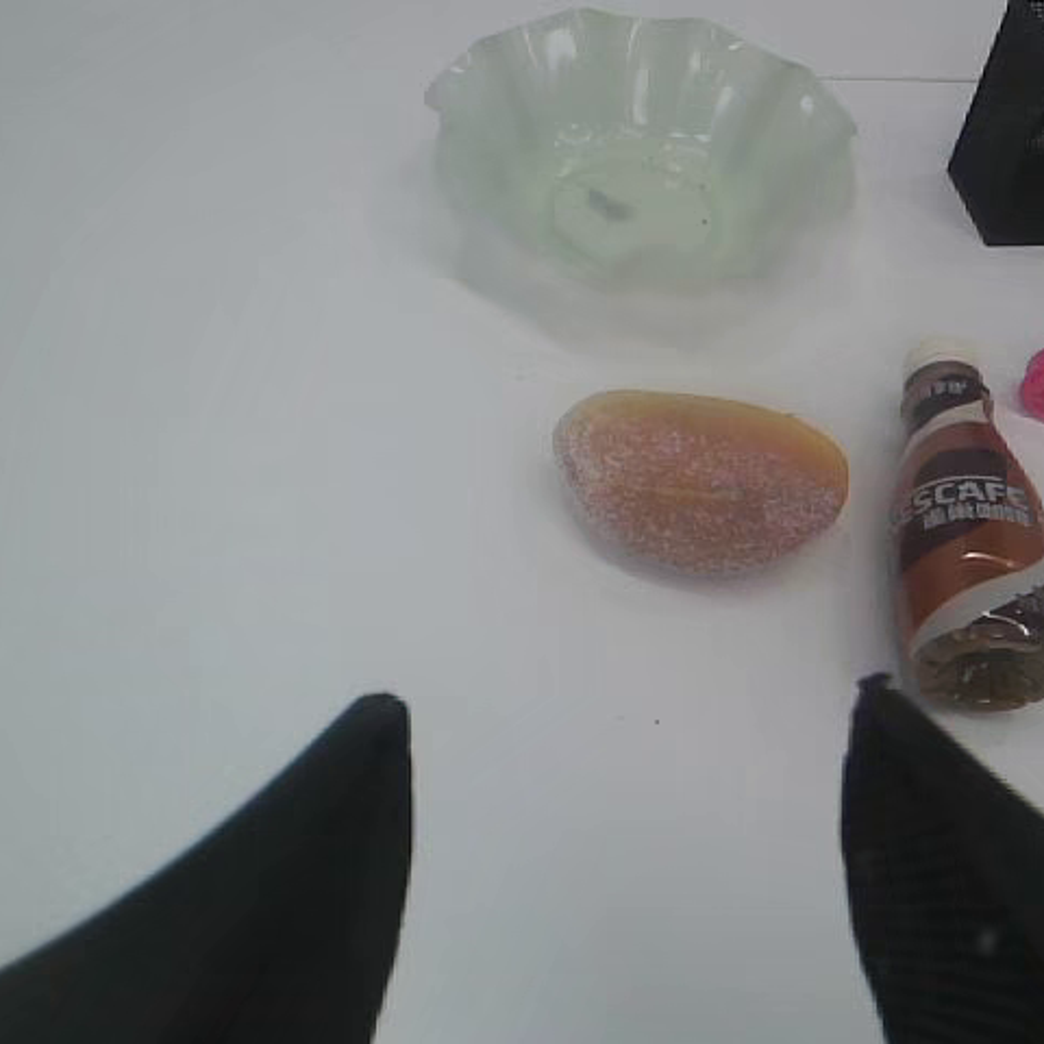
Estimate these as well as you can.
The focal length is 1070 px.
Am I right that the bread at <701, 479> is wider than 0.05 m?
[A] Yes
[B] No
A
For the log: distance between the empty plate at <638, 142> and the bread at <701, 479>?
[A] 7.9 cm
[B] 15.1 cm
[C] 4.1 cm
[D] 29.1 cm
D
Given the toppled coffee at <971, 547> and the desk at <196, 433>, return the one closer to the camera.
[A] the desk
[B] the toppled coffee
B
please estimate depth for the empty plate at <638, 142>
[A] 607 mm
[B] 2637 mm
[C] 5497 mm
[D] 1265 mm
A
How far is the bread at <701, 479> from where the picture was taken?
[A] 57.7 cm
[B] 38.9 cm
B
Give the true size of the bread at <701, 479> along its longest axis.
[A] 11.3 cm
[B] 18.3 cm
A
